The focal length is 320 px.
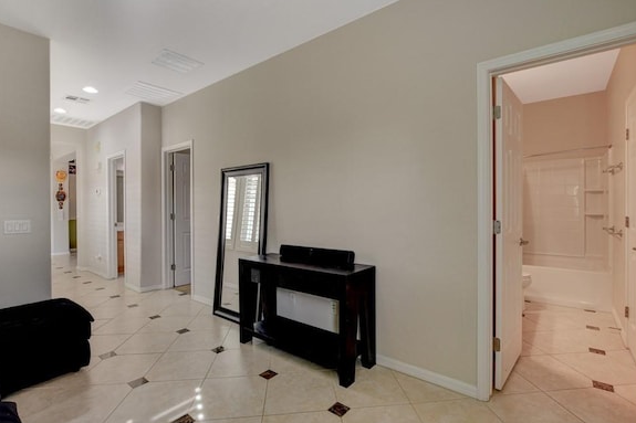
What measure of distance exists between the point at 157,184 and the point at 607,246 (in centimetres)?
621

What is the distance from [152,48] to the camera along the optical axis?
10.2ft

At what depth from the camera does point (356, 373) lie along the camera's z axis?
7.83 feet

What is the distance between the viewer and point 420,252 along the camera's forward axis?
2.27 m

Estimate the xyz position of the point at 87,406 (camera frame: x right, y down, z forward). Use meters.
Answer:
(-1.44, 1.23, 2.05)

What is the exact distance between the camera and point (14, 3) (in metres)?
2.45

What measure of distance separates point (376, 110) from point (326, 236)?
3.79 feet

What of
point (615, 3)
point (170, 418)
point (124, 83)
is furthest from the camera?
point (124, 83)

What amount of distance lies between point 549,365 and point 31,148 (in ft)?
15.5

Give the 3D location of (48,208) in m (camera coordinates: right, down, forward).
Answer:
(-2.45, -0.03, 2.96)

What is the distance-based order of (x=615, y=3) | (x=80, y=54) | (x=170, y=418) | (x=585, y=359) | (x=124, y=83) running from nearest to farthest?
(x=615, y=3) → (x=170, y=418) → (x=585, y=359) → (x=80, y=54) → (x=124, y=83)

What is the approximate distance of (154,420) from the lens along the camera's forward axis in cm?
191

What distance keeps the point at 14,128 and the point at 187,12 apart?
1.82m

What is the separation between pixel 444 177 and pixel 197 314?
10.4 ft

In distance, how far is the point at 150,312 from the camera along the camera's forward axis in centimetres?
386

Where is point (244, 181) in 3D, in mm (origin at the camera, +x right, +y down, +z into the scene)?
(-822, -342, 3614)

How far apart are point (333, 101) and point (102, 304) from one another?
12.8 ft

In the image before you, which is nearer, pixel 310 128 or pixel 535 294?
pixel 310 128

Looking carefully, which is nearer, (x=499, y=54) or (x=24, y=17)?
(x=499, y=54)

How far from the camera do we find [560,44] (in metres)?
1.71

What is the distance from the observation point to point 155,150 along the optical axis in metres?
4.85

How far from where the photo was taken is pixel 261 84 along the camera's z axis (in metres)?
3.43

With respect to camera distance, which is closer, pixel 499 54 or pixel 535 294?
pixel 499 54
